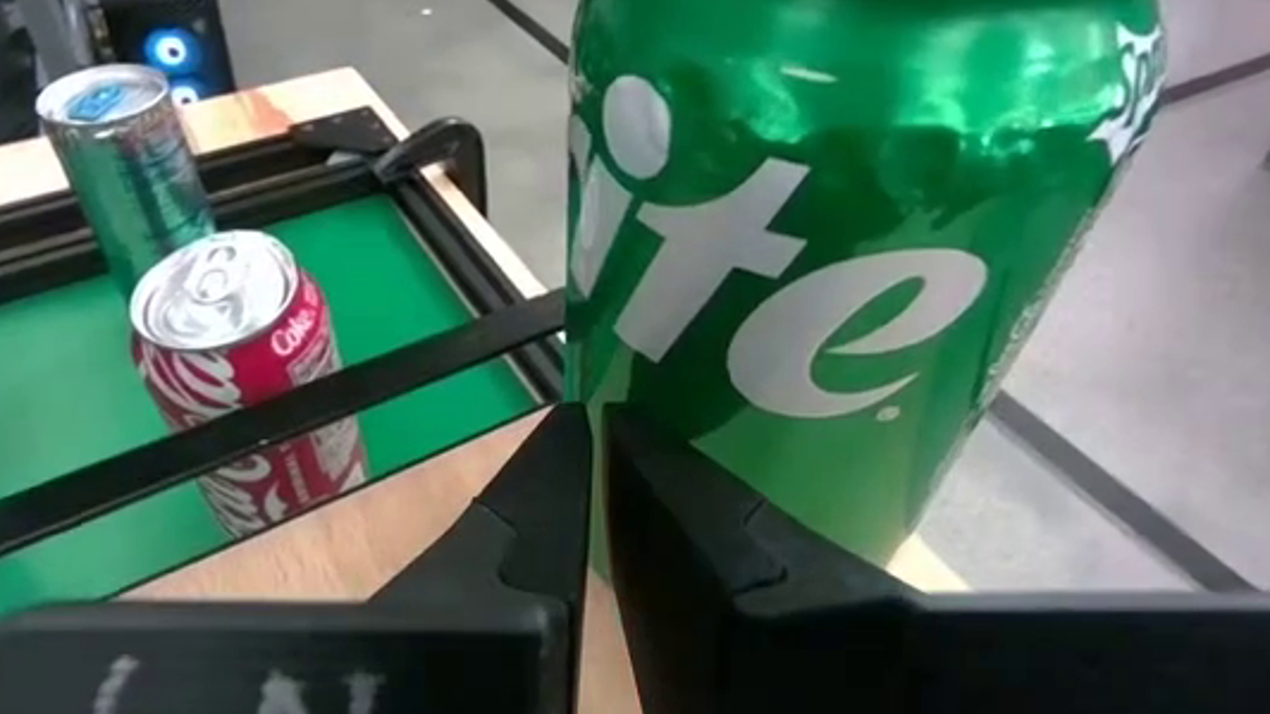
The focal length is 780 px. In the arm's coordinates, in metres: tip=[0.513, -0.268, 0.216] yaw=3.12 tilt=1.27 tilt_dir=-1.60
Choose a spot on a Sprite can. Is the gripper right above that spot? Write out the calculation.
Sprite can: pixel (824, 364)
Going straight down, the gripper lands at: (611, 441)
Gap right in the picture ≈ 0.022 m
Gap up in the picture ≈ -0.010 m (measured in the arm's xy plane; from this camera angle, the point appears above the landing spot)
Picture right, in the arm's axes = (cos(yaw), sin(yaw)) = (cos(3.12), sin(3.12)) = (-1.000, 0.022)
Picture up, in the arm's axes = (-sin(yaw), cos(yaw)) = (-0.022, -1.000)
Move = gap right · picture right + gap up · picture up = 0.022 · (-1.000, 0.022) + (-0.010) · (-0.022, -1.000) = (-0.022, 0.010) m
New position = tip + move = (0.513, -0.268) + (-0.022, 0.010) = (0.491, -0.258) m
Length of the move = √((-0.022)² + 0.010²) = 0.024 m
Lined up (within 0.02 m)? 0.024 ≥ 0.02, so no
